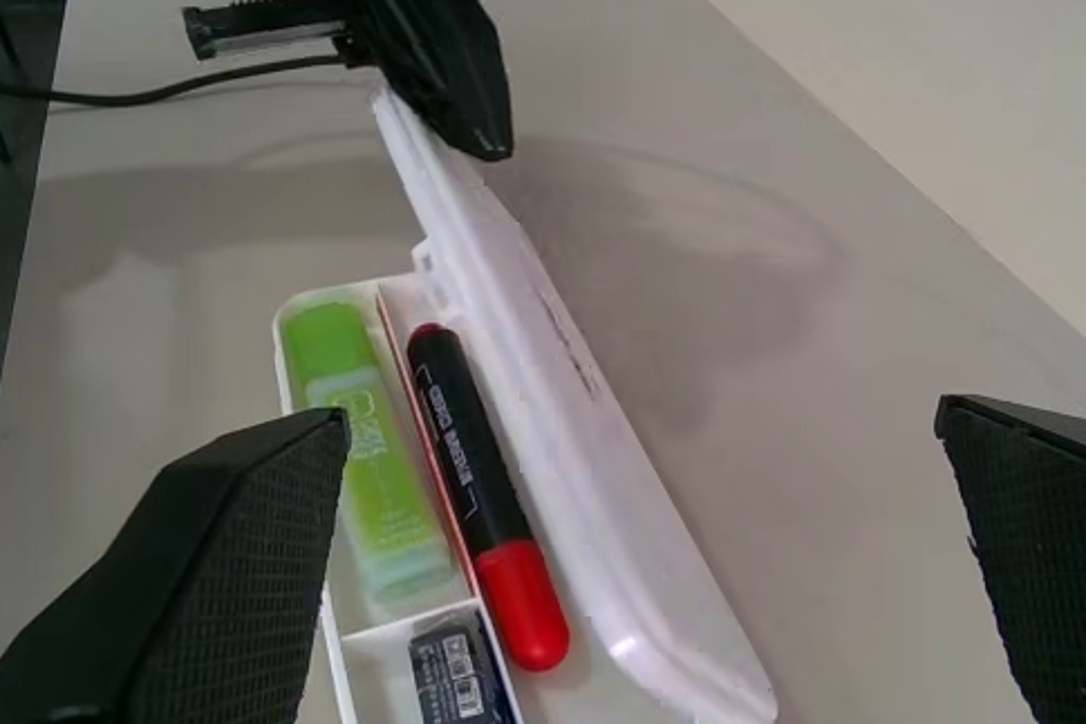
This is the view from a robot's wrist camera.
I'm about to grab the red marker at column 513, row 577. How wide is it, in mm? Answer in a sentence.
=> The red marker at column 513, row 577 has a width of 17mm.
Quick one: depth of the green highlighter at column 399, row 545, in mm? Answer in a sentence.
=> Measured from the camera, the green highlighter at column 399, row 545 is 247mm away.
distance from camera to the red marker at column 513, row 577, in mm? Answer in a sentence.
=> The z-distance from the camera to the red marker at column 513, row 577 is 238mm.
